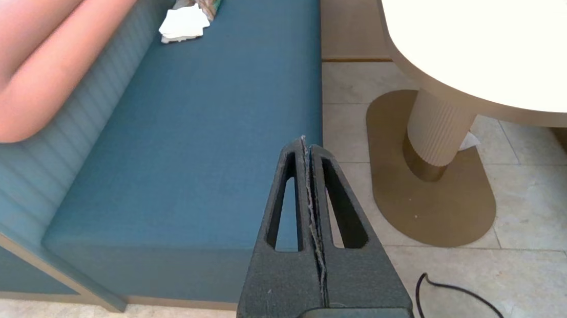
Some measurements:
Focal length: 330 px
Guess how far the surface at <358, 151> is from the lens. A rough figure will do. ~135 cm
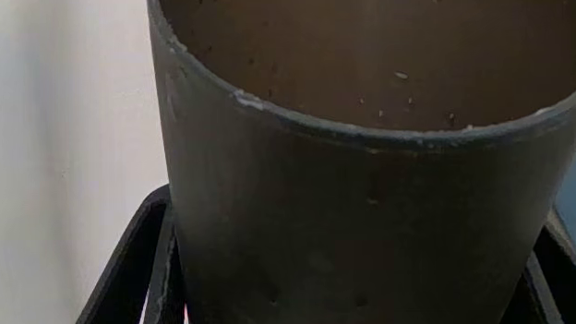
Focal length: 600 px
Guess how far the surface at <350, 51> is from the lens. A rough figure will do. ~12 cm
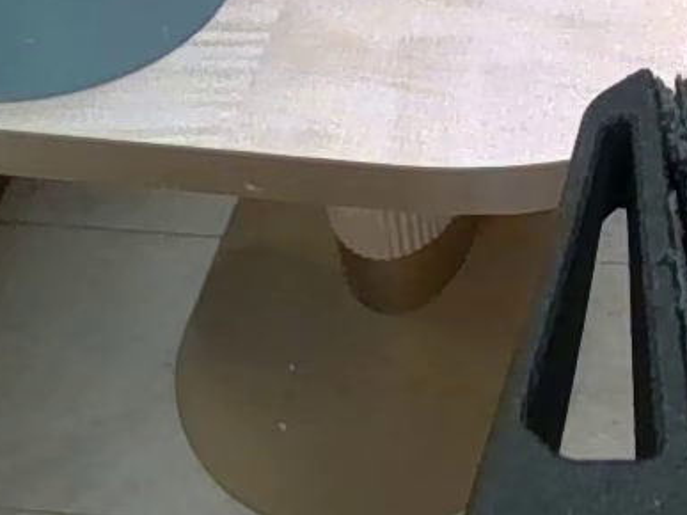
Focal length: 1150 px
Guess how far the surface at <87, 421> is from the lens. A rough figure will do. ~116 cm
